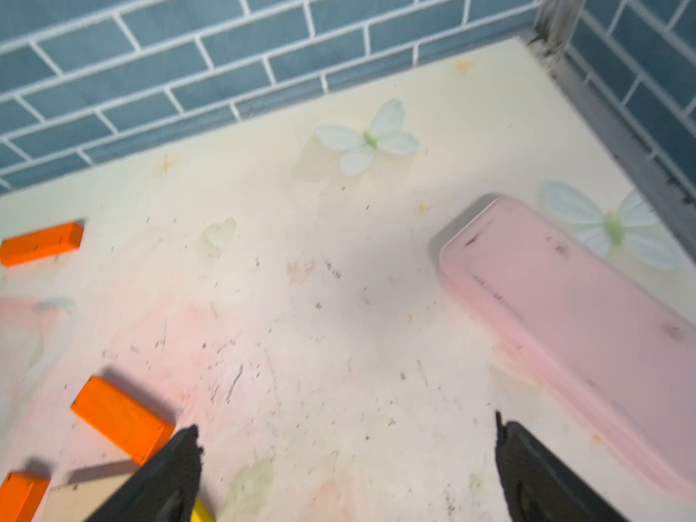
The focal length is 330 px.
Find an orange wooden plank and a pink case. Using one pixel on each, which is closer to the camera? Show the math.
Orange wooden plank: pixel (50, 242), depth ≈ 37.4 cm
Pink case: pixel (681, 407), depth ≈ 19.5 cm
Depths: 19.5 < 37.4
Closer to the camera: pink case
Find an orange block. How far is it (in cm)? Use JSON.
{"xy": [136, 430], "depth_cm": 26.2}
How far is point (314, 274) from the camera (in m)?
0.310
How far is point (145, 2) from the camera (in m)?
0.331
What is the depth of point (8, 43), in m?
0.336
